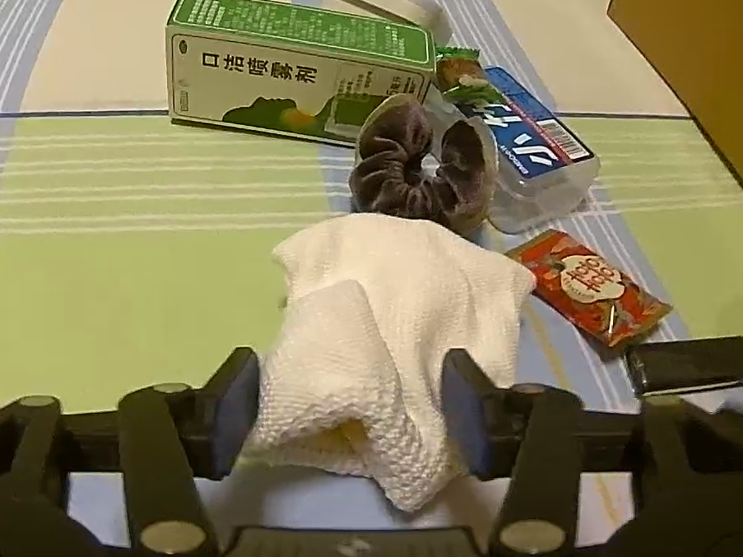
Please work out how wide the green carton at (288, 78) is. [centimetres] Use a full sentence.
To fit around the green carton at (288, 78), the fingers should spread 5.9 cm.

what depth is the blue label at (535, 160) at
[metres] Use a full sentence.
From the viewpoint of this photo, the blue label at (535, 160) is 0.256 m away.

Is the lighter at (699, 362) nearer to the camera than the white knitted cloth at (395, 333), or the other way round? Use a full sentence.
Measured from the camera, the closer of the white knitted cloth at (395, 333) and the lighter at (699, 362) is the white knitted cloth.

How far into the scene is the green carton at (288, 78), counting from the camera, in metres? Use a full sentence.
Along the camera's viewing axis, the green carton at (288, 78) is 0.259 m out.

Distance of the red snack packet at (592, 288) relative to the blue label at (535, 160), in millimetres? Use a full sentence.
Measured in 3D, the distance from the blue label at (535, 160) to the red snack packet at (592, 288) is 61 mm.

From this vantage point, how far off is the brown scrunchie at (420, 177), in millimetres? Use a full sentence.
The brown scrunchie at (420, 177) sits 240 mm from the camera.

